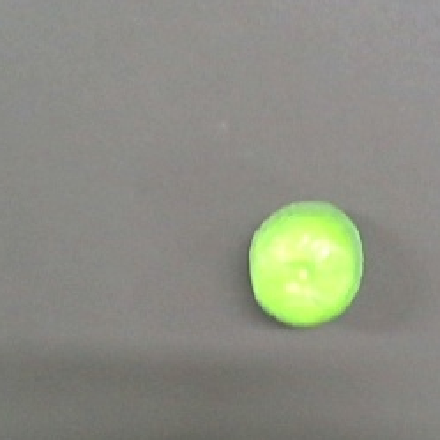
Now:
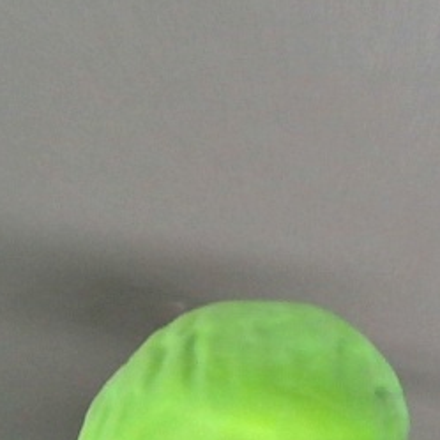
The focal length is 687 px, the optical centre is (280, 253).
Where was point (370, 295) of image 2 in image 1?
[349, 97]
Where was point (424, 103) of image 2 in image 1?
out of view
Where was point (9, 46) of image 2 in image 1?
out of view
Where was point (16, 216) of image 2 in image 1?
[101, 79]
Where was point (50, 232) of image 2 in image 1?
[125, 87]
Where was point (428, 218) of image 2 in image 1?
[380, 34]
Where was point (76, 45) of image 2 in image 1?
out of view
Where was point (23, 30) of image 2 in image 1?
out of view
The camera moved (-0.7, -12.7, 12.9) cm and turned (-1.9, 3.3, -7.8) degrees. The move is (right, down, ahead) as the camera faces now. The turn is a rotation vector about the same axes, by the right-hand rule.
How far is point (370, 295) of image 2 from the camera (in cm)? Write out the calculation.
Same point in image 1: (349, 97)
Lens distortion: small
Corrected for the turn = (349, 97) rotated by (1.9, -3.3, 7.8) degrees = (332, 82)
Shift in y = 82 - 295 = -213 px
Pixels from centre = 82 - 253 = -171 px
Depth = (focal length · move down - pixels from centre · move ahead) / shift = (687 · (-12.7) - (-171) · 12.9) / (-213) = (-8724.9 - (-2205.9)) / (-213) = -6519 / (-213) = 30.6 cm
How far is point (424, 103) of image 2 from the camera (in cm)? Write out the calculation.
Same point in image 1: out of view, so can't triangulate
Depth by eye ≈ 28.6 cm
